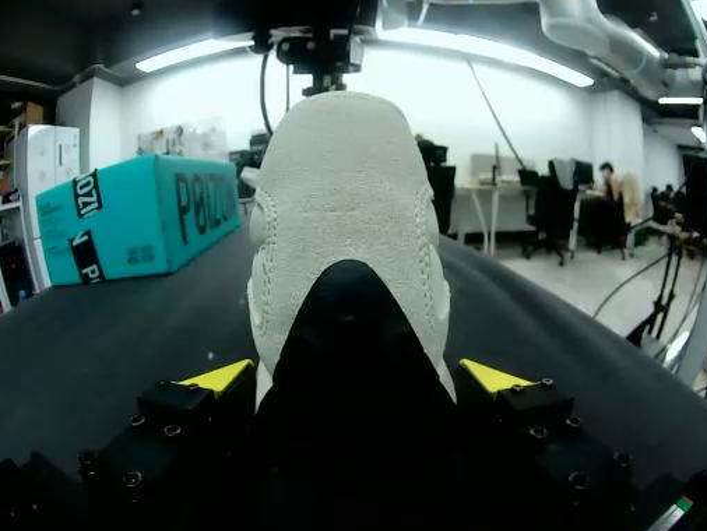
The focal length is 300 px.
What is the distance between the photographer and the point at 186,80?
2.595 meters

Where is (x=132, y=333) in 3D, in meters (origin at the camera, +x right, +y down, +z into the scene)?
(-0.178, 0.054, 0.184)

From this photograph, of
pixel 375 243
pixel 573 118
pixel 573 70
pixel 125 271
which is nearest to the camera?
pixel 375 243

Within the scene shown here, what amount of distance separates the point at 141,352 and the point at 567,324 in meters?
0.300

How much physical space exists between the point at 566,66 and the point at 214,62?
4419mm

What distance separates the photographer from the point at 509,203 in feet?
11.196

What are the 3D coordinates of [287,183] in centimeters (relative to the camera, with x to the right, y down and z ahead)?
(-2.3, -2.9, 9.9)

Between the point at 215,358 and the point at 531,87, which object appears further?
the point at 531,87

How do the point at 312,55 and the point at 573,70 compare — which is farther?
the point at 573,70

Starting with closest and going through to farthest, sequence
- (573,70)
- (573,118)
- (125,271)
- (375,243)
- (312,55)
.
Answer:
1. (375,243)
2. (312,55)
3. (125,271)
4. (573,70)
5. (573,118)

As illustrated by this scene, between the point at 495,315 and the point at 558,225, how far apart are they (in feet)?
9.966

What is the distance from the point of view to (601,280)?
2137 millimetres

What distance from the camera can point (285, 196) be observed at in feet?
0.324

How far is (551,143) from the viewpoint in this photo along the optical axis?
126.11 inches

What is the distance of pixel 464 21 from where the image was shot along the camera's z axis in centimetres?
212.1

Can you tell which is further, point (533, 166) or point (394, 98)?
point (533, 166)

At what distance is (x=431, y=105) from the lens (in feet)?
9.834

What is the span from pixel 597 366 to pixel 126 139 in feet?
14.090

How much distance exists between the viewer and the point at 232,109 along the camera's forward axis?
9.104ft

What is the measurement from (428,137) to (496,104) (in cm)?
112.0

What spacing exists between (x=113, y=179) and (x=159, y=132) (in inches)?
137.28

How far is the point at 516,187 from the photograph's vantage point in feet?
9.011

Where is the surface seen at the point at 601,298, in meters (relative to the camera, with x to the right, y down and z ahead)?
(2.051, 0.274, 1.795)
